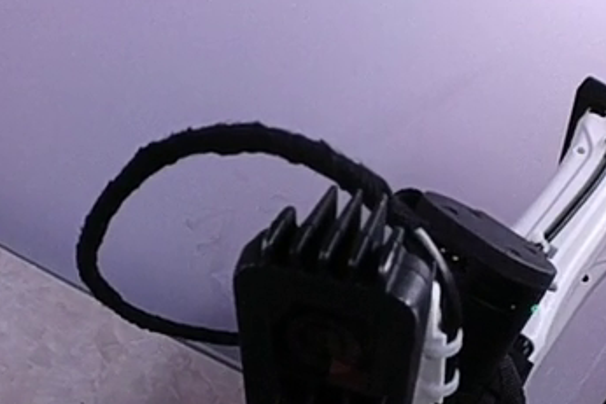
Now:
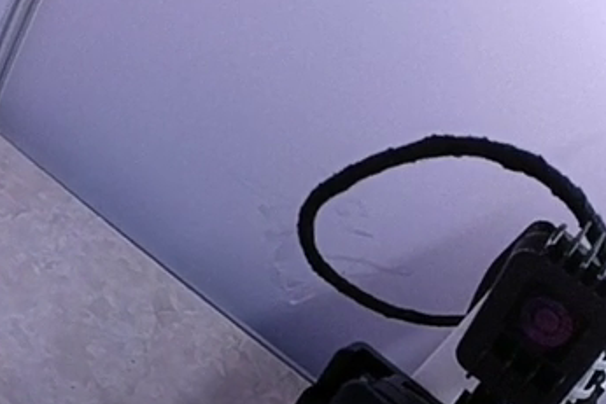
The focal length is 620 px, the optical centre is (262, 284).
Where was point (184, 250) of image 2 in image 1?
[123, 280]
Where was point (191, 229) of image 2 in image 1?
[125, 258]
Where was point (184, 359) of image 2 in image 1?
[135, 390]
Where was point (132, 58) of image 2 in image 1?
[33, 101]
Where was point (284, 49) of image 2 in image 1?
[176, 60]
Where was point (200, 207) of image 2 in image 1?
[129, 234]
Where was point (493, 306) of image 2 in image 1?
moved
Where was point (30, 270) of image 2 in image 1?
out of view
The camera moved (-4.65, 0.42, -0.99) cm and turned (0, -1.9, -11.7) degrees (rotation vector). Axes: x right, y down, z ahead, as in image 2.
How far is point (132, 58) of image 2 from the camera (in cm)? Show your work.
Match in image 1: (33, 101)
Lens distortion: too large to triangulate
Estimated depth ≈ 74.2 cm
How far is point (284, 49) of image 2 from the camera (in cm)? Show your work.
Match in image 1: (176, 60)
Lens distortion: too large to triangulate
Estimated depth ≈ 67.5 cm
